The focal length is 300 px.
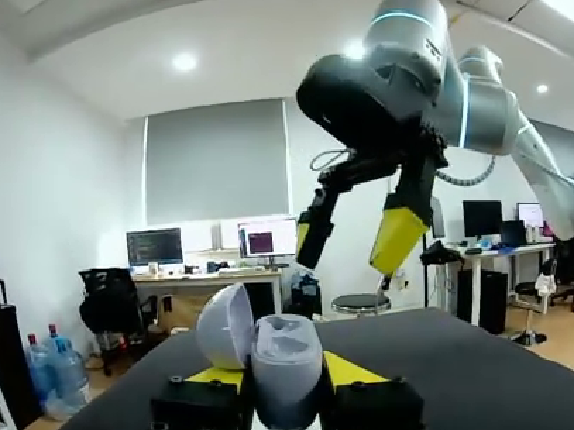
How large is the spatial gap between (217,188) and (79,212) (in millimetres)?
1402

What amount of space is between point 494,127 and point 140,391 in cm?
60.2

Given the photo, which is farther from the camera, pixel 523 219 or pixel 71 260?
pixel 523 219

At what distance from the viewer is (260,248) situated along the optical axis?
278.4 cm

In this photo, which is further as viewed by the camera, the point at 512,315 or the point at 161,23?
the point at 512,315

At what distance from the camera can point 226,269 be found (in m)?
2.470

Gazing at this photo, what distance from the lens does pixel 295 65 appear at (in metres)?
2.409

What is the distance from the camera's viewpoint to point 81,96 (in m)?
2.171

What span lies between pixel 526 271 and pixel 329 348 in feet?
11.194

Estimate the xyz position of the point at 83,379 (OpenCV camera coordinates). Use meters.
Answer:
(-1.220, 0.947, 1.255)

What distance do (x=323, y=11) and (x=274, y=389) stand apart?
2.191 metres

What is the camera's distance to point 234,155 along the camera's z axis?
3.008 metres

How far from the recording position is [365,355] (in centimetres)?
44.6

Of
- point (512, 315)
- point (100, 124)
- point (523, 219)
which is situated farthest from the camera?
point (523, 219)

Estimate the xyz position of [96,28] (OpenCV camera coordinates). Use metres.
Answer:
(-1.293, -1.327, 1.434)

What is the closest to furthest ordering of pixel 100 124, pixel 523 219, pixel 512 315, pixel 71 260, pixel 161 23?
pixel 161 23, pixel 71 260, pixel 512 315, pixel 100 124, pixel 523 219

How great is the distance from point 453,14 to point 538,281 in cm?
200.4

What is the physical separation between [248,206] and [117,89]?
1.771 meters

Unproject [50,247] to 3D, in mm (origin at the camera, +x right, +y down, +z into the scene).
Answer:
(-1829, 200, 1748)

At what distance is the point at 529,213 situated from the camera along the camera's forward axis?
109.47 inches

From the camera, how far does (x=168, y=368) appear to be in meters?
0.435

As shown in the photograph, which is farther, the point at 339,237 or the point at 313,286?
the point at 339,237

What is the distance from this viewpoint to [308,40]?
2.037m
